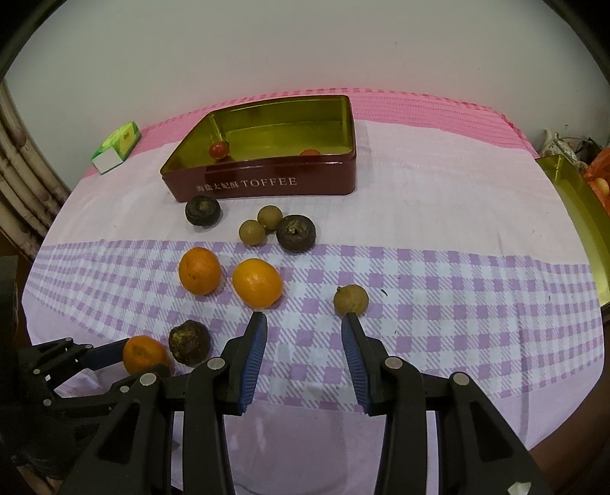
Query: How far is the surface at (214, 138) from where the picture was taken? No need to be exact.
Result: I'd say 14 inches.
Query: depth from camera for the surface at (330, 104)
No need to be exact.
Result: Close to 12 inches.
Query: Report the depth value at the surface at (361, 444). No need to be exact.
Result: It's about 5 inches away.
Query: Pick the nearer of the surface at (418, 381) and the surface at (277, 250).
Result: The nearer one is the surface at (418, 381).
